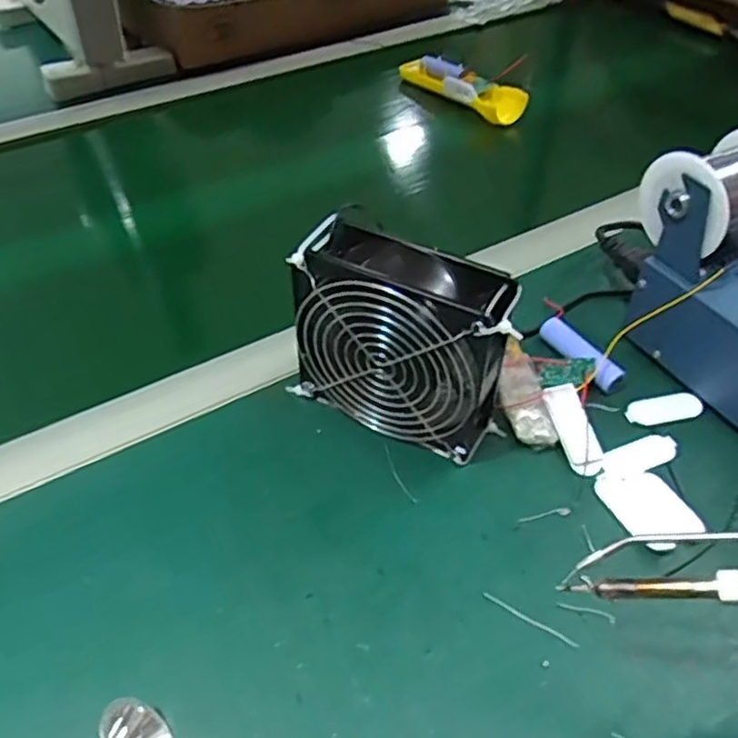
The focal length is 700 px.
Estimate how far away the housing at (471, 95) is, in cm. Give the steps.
Opposite edges: (401, 64), (524, 113)
Actual size ~ 14.6 cm
Size in pixels = sqrt((524 - 401)**2 + (113 - 64)**2) = 132 px
Distance from the camera = focal length * actual size / size in pixels = 700 * 14.6 / 132 = 77.4 cm
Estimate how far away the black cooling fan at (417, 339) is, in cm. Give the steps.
Opposite edges: (286, 261), (506, 341)
Actual size ~ 14.1 cm
Size in pixels = sqrt((506 - 286)**2 + (341 - 261)**2) = 234 px
Distance from the camera = focal length * actual size / size in pixels = 700 * 14.1 / 234 = 42.2 cm
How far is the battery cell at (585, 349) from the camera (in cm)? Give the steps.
Opposite edges: (544, 322), (616, 382)
Actual size ~ 6.6 cm
Size in pixels = sqrt((616 - 544)**2 + (382 - 322)**2) = 94 px
Distance from the camera = focal length * actual size / size in pixels = 700 * 6.6 / 94 = 49.1 cm
